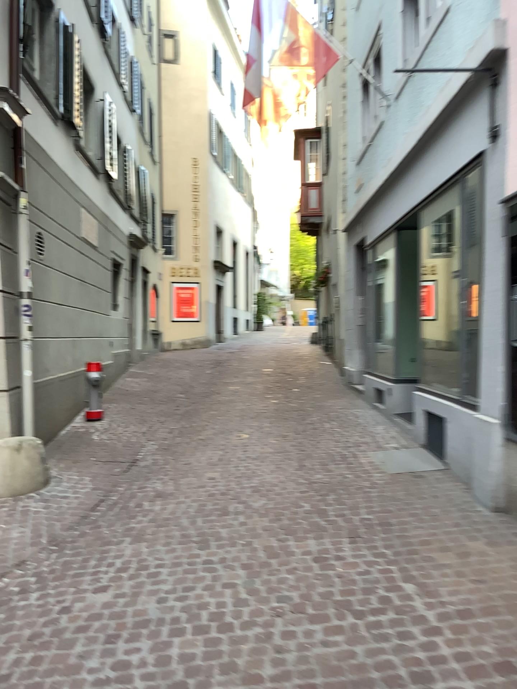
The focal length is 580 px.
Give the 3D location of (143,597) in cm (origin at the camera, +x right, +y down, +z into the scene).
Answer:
(-60, 137, 305)

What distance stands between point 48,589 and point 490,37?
4524 mm

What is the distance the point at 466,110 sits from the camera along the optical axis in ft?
14.9

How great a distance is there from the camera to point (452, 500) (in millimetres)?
4023

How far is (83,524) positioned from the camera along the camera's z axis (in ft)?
13.7

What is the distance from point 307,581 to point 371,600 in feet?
1.25

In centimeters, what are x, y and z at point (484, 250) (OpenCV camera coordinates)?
(159, -61, 405)

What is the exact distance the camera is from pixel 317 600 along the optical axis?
2.84 m

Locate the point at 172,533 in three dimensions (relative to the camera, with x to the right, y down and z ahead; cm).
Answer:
(-57, 132, 391)

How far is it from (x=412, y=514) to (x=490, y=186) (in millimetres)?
2315

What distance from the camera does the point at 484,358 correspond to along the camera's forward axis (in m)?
4.03

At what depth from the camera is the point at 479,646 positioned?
2.38 m

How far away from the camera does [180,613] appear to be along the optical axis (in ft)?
9.35

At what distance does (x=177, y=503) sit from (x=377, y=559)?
1.80 metres

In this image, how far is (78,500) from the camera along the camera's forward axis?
4.68 metres

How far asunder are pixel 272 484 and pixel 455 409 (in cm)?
157

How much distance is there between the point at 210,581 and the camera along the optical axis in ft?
10.4
